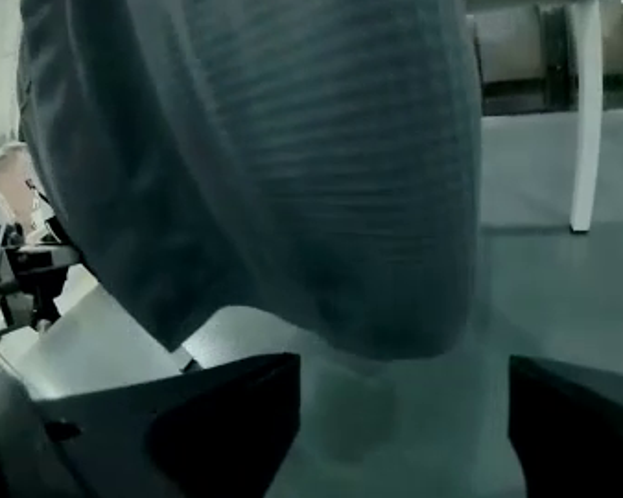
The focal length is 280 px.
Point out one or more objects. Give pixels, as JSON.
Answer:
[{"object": "garment", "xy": [264, 41]}]

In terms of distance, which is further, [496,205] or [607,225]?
[496,205]

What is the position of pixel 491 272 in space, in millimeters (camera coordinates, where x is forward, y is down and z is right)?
(656, 73, 486)

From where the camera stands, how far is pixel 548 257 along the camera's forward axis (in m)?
0.597

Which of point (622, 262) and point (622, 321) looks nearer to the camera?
point (622, 321)

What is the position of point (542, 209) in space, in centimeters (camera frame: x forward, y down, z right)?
(74.5, -13.1, 80.1)

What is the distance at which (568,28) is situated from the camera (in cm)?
118.0

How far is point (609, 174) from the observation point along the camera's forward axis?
2.350ft

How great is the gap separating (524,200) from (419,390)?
815 millimetres

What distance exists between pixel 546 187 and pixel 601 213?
0.900 ft

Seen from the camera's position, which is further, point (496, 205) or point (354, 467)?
point (496, 205)

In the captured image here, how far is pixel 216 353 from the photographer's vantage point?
2.710 feet

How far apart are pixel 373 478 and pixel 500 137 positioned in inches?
75.90

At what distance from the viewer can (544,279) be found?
0.554 metres

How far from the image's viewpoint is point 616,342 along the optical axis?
1.142 ft

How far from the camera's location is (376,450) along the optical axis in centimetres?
45.6

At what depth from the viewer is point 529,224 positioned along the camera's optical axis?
72.3 cm

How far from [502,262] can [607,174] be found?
79.3 cm
